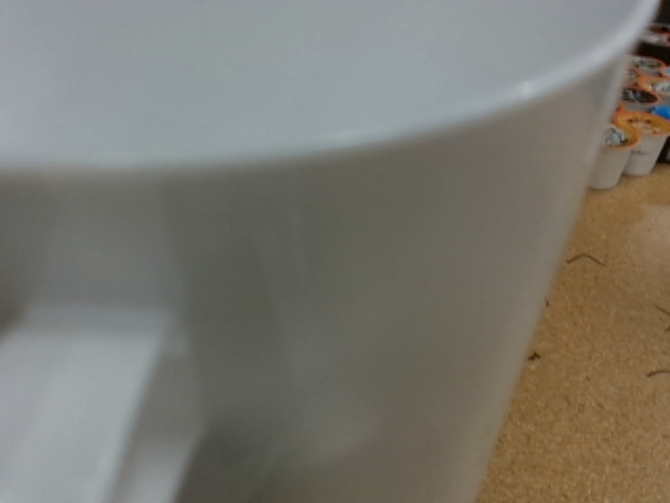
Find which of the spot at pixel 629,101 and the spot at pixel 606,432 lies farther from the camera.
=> Between the spot at pixel 629,101 and the spot at pixel 606,432, the greater distance from the camera belongs to the spot at pixel 629,101.
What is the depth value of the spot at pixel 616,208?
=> The image puts the spot at pixel 616,208 at a depth of 527 mm.
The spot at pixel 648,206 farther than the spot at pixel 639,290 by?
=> From the viewpoint, the spot at pixel 648,206 is farther than the spot at pixel 639,290 by approximately 91 mm.
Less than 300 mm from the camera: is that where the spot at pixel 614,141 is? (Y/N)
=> N
